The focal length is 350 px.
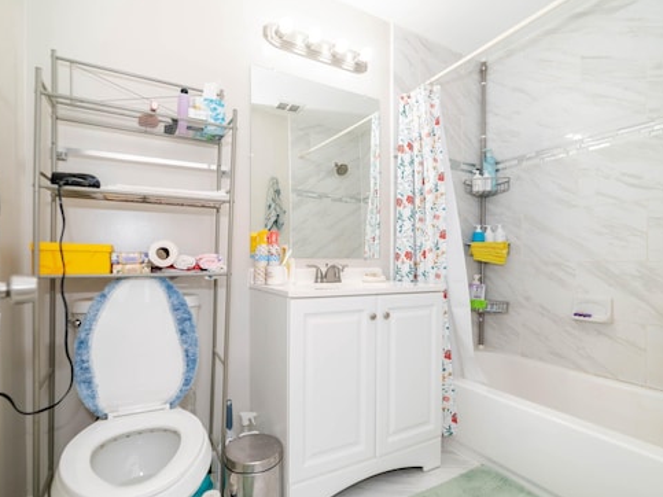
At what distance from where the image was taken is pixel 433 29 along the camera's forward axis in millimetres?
2389

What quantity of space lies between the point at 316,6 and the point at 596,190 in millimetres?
1932

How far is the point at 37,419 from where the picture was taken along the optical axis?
43.8 inches

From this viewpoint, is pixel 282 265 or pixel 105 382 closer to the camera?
pixel 105 382

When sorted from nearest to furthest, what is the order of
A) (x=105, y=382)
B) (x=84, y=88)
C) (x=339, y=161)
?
(x=105, y=382) < (x=84, y=88) < (x=339, y=161)

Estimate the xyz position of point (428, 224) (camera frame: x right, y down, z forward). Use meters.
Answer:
(0.56, -0.13, 2.06)

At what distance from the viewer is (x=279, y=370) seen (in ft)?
4.69

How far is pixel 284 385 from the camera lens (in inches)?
54.4

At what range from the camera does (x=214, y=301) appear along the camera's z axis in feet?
5.47

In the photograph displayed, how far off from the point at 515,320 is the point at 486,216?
31.1 inches

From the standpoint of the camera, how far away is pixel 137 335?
4.34 ft

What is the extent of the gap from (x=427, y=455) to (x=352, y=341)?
0.80 m

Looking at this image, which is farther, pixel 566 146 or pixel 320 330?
pixel 566 146

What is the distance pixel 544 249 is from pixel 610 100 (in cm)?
88

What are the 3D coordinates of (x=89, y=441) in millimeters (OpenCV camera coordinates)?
(-791, 632, 1076)

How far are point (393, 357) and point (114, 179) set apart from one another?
149 centimetres

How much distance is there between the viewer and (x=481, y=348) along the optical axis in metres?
2.55

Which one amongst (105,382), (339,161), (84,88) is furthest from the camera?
(339,161)

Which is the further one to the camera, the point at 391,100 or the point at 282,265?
the point at 391,100

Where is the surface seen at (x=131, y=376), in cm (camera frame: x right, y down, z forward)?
(-78, 50, 129)

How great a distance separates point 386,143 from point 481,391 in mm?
1578

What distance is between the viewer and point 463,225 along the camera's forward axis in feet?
8.60

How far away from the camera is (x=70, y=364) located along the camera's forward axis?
1373 mm
